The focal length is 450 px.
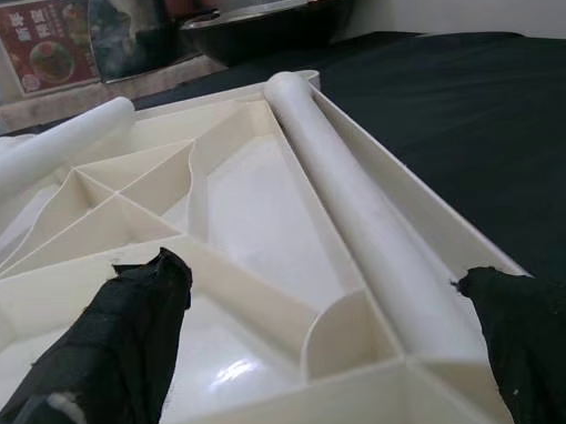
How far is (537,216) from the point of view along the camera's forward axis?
0.241 metres

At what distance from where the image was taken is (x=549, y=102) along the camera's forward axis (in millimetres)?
389

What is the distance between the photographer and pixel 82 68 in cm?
102.7

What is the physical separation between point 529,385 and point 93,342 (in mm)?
71

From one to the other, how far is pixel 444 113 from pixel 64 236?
1.080 ft

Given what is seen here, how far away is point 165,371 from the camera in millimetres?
84

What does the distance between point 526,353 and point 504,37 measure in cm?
72.8

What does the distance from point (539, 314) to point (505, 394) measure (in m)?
0.020

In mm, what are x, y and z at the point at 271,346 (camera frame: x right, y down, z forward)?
(-4, 48, 160)

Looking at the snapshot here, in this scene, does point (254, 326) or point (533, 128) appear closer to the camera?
point (254, 326)

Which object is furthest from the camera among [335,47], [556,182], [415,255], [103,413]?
[335,47]

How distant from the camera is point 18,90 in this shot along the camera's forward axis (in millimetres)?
1015

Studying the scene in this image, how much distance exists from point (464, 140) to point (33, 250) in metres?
0.301

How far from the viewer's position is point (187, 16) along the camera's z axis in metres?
1.090

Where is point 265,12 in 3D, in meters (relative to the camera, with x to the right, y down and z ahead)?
(-0.029, -0.340, 0.783)

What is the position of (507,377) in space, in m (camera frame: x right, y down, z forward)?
(0.042, 0.031, 0.081)

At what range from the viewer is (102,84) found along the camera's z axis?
40.17 inches

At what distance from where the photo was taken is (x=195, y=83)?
2.457ft

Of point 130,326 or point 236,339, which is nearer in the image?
point 130,326

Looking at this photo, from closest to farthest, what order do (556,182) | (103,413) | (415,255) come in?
(103,413) → (415,255) → (556,182)

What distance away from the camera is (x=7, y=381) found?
17.5cm

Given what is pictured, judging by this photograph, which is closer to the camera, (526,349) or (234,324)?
(526,349)

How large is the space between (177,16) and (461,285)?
3.681 feet
